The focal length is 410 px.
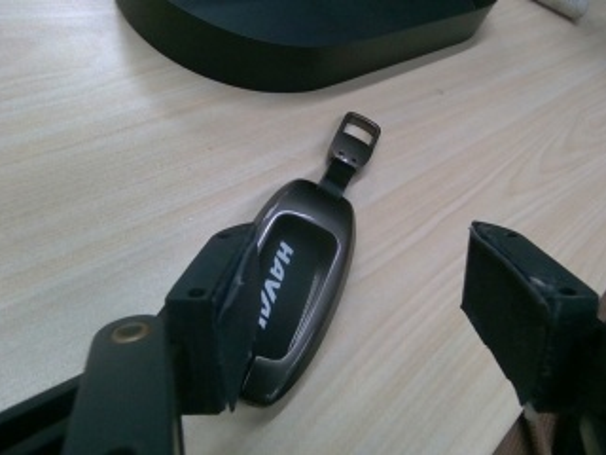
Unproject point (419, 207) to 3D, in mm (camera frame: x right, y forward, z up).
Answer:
(59, 204, 10)

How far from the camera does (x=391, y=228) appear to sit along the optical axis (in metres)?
0.19

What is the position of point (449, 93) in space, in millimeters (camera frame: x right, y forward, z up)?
(97, 265, 88)

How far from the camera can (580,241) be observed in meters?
0.23

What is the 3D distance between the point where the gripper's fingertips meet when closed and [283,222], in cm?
5.5

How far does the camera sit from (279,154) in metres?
0.20

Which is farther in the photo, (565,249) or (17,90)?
(565,249)

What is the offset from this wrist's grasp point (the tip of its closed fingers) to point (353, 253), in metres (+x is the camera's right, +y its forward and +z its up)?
(0.007, 0.066, -0.004)

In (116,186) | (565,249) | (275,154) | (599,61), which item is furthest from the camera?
(599,61)

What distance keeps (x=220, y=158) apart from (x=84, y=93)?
0.06m

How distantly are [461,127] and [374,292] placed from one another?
0.447 ft

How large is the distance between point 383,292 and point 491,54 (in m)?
0.24

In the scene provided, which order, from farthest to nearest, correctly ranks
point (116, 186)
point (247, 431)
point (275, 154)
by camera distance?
point (275, 154), point (116, 186), point (247, 431)

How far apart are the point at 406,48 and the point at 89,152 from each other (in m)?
0.19

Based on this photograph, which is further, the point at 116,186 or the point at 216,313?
the point at 116,186

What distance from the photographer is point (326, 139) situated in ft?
0.69

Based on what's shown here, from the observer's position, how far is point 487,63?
0.30m

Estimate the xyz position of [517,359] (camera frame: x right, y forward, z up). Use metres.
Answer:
(0.041, 0.076, -0.025)

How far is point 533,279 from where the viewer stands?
0.238ft

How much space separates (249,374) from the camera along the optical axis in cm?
13.3

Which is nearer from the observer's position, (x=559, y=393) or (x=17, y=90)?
(x=559, y=393)

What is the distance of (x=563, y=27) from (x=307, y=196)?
1.225 feet

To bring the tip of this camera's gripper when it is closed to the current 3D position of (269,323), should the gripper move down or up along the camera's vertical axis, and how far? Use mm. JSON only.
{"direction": "down", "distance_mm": 25}

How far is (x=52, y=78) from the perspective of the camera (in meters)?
0.18

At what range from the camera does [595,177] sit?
0.867 feet

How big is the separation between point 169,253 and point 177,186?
0.100 ft

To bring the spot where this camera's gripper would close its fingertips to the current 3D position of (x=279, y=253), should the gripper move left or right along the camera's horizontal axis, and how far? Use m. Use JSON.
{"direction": "left", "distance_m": 0.024}
